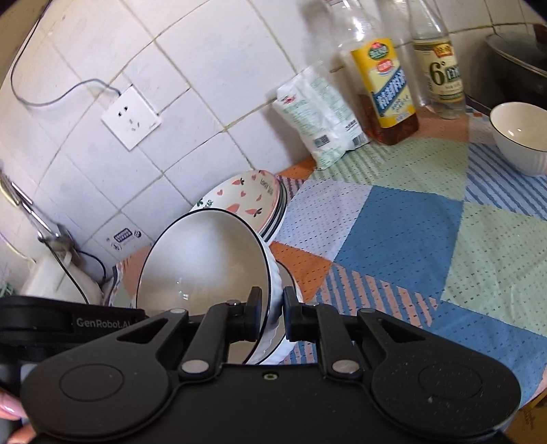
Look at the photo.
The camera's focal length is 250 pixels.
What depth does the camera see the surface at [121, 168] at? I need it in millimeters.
435
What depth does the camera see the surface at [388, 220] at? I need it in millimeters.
272
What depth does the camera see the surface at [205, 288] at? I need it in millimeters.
177
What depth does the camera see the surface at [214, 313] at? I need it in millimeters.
89
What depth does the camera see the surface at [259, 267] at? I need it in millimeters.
157
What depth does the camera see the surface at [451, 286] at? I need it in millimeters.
184
